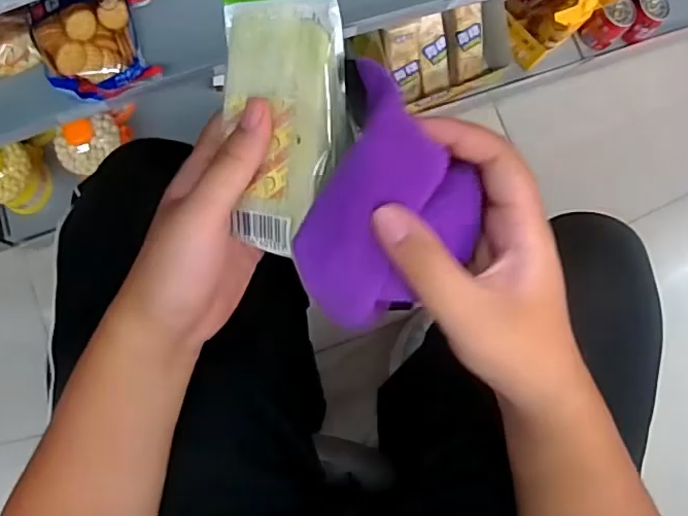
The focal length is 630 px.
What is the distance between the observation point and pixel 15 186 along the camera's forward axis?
0.709m

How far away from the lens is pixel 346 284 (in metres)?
0.291

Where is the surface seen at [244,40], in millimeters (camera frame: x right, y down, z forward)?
(-51, -109, 304)

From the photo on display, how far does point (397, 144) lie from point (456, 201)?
4.1 centimetres

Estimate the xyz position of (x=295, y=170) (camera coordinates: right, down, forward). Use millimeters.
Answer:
(-23, -42, 302)

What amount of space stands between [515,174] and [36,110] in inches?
19.52

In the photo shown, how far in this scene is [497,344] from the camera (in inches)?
11.29

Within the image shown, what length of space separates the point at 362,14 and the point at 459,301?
0.420 m

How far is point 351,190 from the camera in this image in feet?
0.915

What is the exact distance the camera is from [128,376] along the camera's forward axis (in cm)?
31.2

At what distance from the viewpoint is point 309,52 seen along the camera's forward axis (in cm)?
29.0

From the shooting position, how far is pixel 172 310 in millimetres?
309

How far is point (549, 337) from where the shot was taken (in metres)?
0.295

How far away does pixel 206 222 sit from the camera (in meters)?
0.296

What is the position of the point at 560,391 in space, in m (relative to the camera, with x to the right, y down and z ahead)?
(0.107, 0.070, 0.302)
